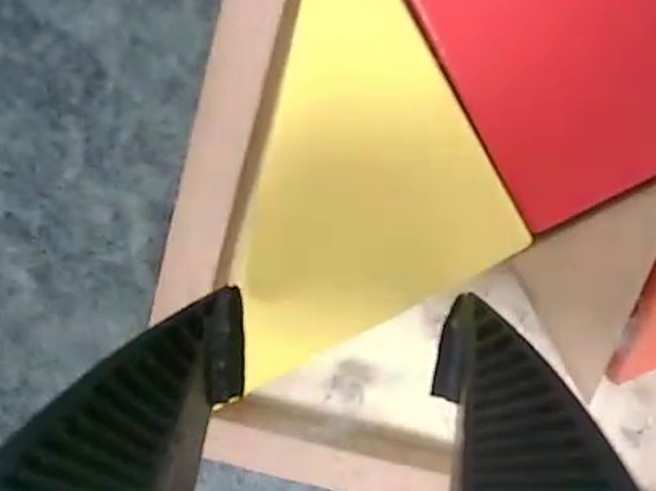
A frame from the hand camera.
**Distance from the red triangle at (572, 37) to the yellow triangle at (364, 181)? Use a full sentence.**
The segment joining the yellow triangle at (364, 181) and the red triangle at (572, 37) has a length of 4.0 cm.

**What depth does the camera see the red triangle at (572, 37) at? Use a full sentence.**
Measured from the camera, the red triangle at (572, 37) is 11.4 cm away.

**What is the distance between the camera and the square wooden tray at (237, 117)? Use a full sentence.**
The distance from the camera to the square wooden tray at (237, 117) is 12.0 cm.

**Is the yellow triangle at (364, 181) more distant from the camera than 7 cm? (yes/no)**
Yes

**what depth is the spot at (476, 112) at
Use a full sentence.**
The distance between the lens and the spot at (476, 112) is 11.9 cm.

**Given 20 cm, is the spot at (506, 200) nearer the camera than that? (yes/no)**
Yes

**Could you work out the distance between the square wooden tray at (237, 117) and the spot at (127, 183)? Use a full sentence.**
In the real scene, the square wooden tray at (237, 117) and the spot at (127, 183) are separated by 2.8 cm, point to point.

